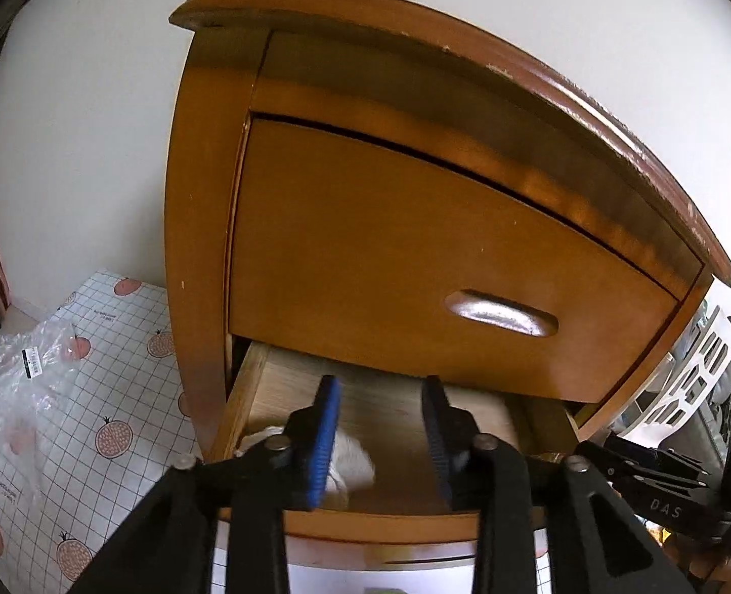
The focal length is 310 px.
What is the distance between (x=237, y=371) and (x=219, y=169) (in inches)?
6.81

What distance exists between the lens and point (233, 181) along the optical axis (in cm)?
15.3

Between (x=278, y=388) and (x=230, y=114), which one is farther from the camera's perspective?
(x=278, y=388)

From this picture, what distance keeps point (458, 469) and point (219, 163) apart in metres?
0.176

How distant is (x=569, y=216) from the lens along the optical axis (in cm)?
16.1

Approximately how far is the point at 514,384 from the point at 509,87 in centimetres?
23.7

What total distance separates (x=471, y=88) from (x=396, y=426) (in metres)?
0.308

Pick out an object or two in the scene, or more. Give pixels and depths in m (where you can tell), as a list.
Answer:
- white cloth (352, 468)
- fruit-print sheet (101, 438)
- wooden nightstand (208, 210): 0.161 m
- crumpled plastic bag (20, 377)

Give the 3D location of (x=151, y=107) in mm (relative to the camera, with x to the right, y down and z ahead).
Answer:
(-432, -379, 422)

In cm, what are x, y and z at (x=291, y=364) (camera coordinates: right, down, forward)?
(-8.5, 7.7, 34.1)

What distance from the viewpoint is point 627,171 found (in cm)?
12.3

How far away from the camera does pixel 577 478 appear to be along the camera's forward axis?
57 mm

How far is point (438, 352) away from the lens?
227 millimetres

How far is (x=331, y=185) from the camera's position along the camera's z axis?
159mm

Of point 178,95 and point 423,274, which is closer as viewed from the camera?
point 178,95

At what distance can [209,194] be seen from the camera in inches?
6.12

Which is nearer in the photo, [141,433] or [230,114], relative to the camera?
[230,114]

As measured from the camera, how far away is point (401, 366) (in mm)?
235
